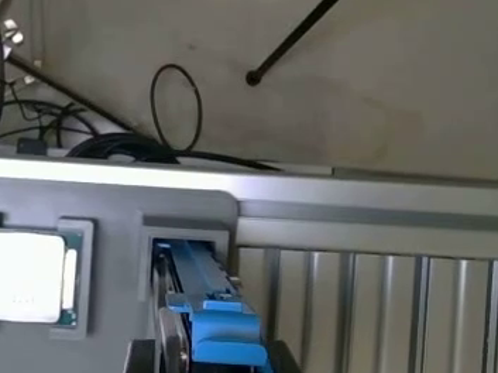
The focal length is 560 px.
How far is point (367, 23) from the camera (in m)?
1.151
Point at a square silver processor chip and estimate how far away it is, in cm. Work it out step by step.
Location: (17, 264)
Opposite edges: (16, 321), (21, 232)
Span in pixels = sqrt((21 - 16)^2 + (321 - 232)^2) = 89 px
Actual span ≈ 4.2 cm
Distance = focal length * actual span / span in pixels = 560 * 4.2 / 89 = 26.4 cm
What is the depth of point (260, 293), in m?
0.287
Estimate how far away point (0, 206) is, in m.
0.274
